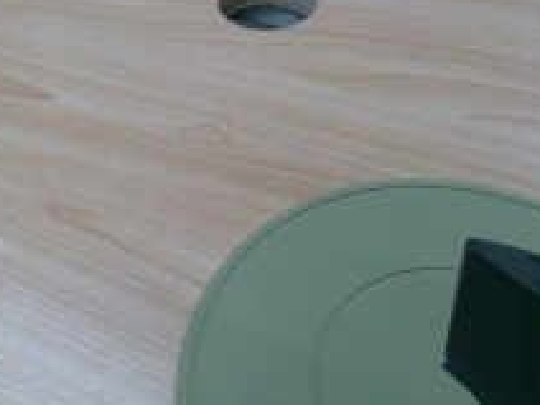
**The spot at pixel column 31, row 385 and the plate at column 401, row 383: distance (m)? No need to be exact. Leave out the unit.**
0.11

